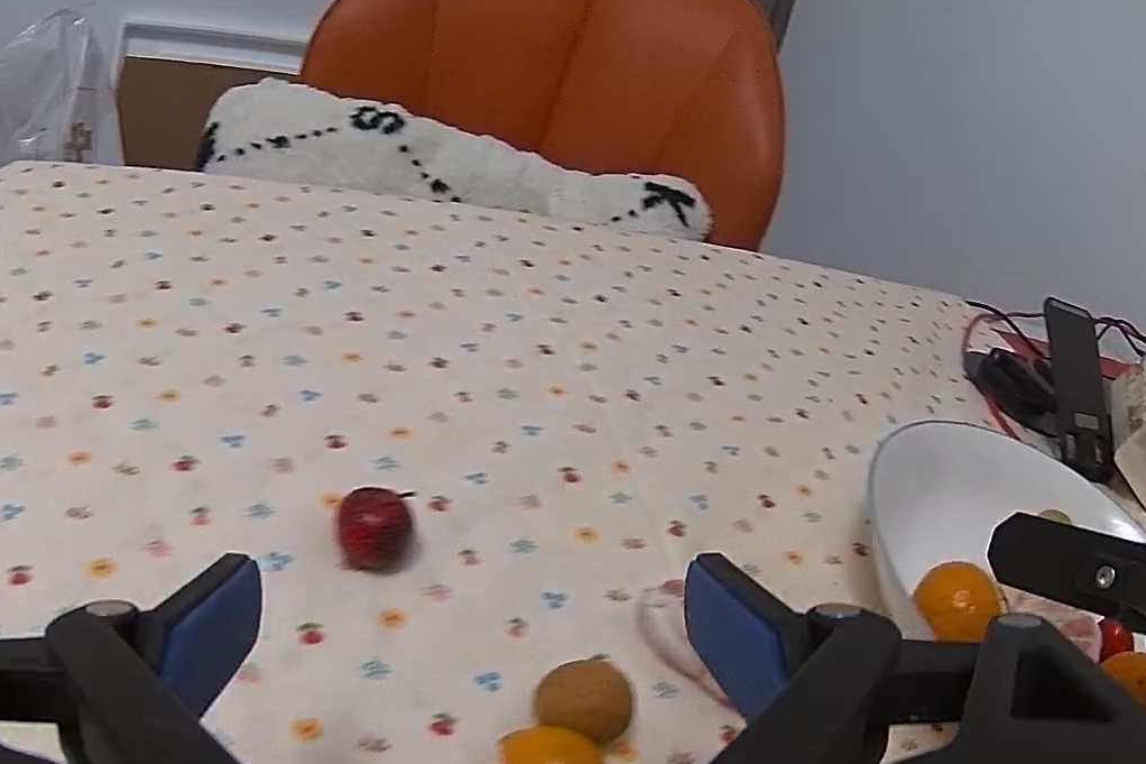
If someone who confuses left with right were asked to point at the object on the left here, which would they point at, the red fruit at [370, 518] or the small orange fruit at [544, 761]?
The small orange fruit
If the red fruit at [370, 518] is handed over to where the smaller orange at [1143, 675] sits, which way does it travel in the image, left or right?
Right
